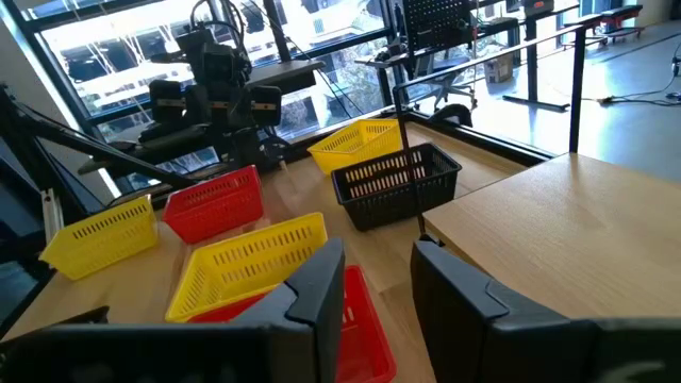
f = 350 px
The object referred to as the red basket at (214, 206) is roughly 0.141 m long.
Looking at the black frame rail at (497, 148) and the black basket at (365, 198), what sits nearer the lens is the black basket.
